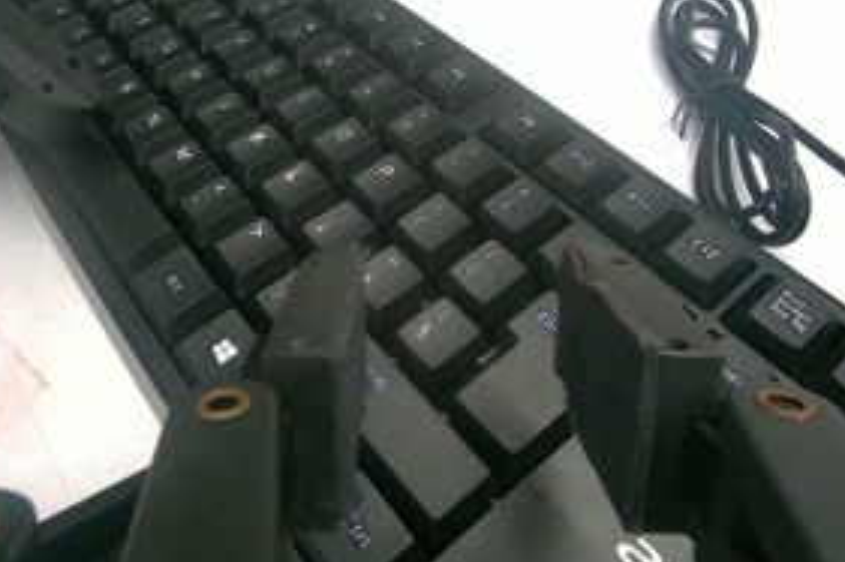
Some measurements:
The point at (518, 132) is one inch above the table.
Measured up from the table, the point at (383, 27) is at one inch.
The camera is six inches above the table.
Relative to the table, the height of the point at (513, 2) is zero inches.
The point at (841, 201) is zero inches above the table.
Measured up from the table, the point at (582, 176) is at one inch.
